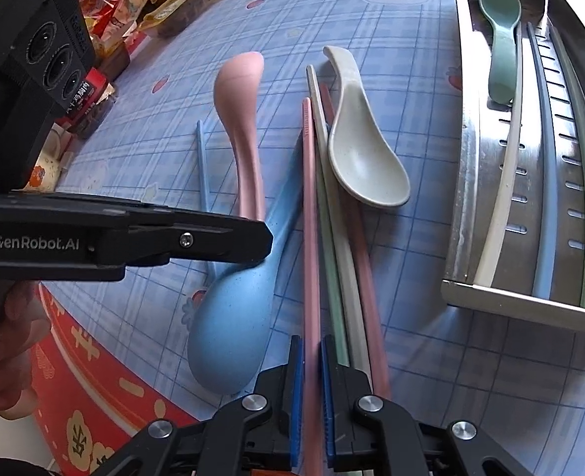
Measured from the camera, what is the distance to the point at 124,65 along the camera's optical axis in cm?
41.9

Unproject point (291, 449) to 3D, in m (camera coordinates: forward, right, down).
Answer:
(0.061, -0.001, 0.051)

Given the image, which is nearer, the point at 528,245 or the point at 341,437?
the point at 341,437

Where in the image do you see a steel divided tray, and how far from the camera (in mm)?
(555, 318), 61 mm

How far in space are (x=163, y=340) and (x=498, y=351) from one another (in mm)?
177

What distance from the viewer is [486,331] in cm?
10.1

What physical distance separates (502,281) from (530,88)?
0.127 m

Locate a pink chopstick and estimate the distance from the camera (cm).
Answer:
[310,214], 13.8 cm

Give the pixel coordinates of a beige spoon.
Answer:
(361,154)

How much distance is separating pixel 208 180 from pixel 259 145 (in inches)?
1.64

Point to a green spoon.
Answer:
(502,35)

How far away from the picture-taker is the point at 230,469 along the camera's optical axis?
49 mm

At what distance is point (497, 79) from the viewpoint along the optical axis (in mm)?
125

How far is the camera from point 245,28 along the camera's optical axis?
0.280 meters

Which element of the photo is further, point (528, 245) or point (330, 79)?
point (330, 79)

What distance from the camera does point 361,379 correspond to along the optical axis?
8.9 centimetres

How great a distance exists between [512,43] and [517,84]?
0.102 feet

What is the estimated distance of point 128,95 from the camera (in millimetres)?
349

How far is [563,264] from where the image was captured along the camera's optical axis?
9.3 cm

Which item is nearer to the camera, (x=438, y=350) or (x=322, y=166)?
(x=438, y=350)

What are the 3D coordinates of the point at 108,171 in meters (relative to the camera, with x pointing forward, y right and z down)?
(0.278, -0.196, -0.074)
